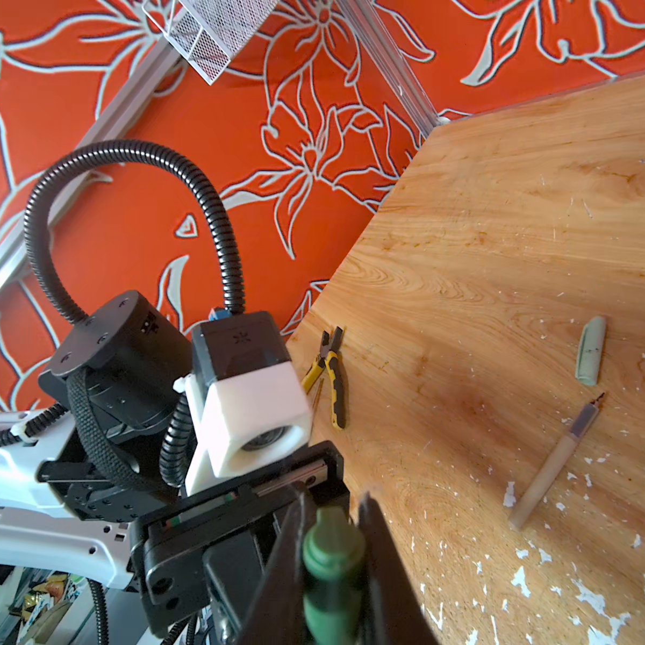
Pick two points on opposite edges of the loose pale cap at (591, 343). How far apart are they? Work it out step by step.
Real size ≈ 6.0 cm
Opposite edges: (584, 384), (596, 316)
Size in pixels = sqrt((596 - 584)^2 + (384 - 316)^2) = 69 px
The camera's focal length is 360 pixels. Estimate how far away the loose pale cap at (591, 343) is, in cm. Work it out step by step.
Distance = focal length * real size / size in pixels = 360 * 6.0 / 69 = 31.3 cm
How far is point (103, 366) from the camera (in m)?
0.18
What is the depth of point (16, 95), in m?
0.50
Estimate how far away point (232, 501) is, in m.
0.16
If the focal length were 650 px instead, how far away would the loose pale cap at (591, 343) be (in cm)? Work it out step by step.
Distance = focal length * real size / size in pixels = 650 * 6.0 / 69 = 56.5 cm
